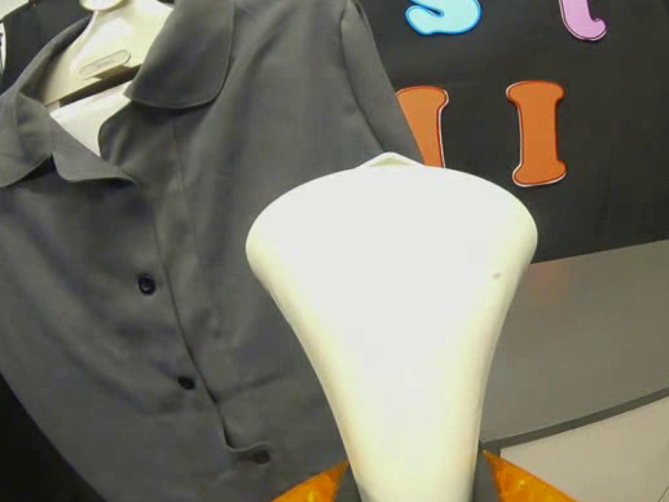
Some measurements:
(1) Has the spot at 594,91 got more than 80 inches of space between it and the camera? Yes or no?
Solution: No
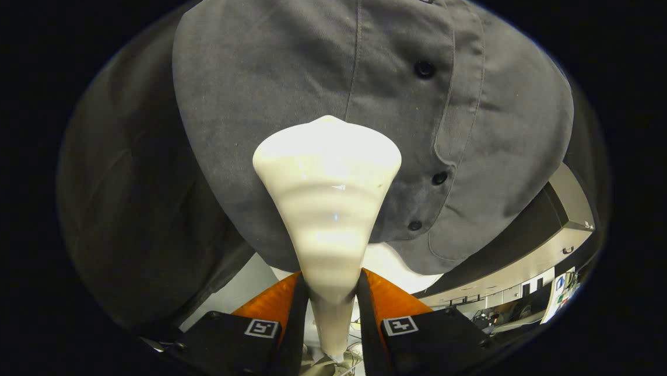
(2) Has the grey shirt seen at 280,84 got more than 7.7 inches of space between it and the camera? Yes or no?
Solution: No
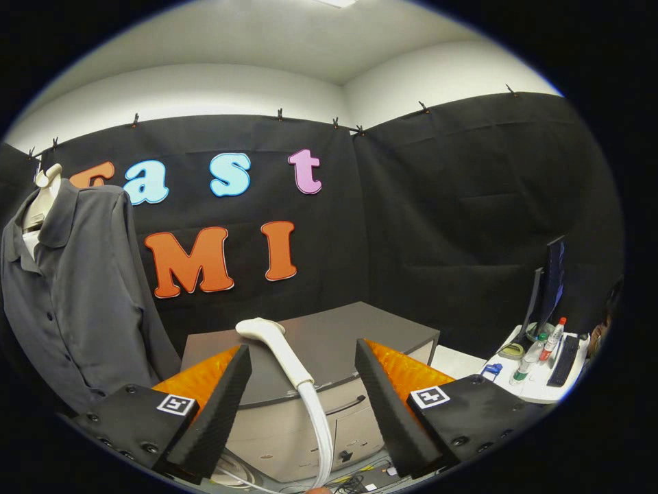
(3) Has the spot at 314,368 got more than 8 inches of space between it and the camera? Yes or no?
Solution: Yes
